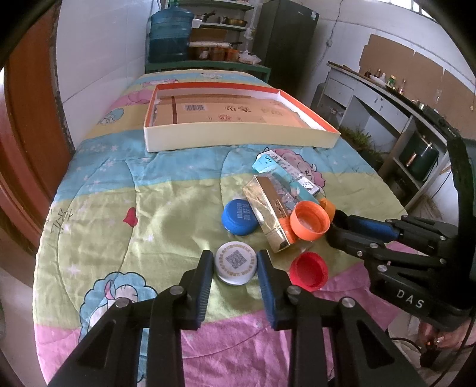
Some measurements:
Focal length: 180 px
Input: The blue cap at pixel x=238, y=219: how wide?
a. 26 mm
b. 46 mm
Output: a
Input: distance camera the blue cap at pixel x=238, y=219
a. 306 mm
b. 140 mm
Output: b
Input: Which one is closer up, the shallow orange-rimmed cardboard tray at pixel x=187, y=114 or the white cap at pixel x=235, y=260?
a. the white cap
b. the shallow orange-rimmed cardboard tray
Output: a
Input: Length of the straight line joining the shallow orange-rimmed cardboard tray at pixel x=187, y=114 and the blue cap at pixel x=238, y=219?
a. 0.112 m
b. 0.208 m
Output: b
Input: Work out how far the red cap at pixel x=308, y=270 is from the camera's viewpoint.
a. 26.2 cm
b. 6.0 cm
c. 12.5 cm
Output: c
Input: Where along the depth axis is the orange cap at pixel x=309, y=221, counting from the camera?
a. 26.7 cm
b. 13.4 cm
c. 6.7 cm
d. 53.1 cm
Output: b
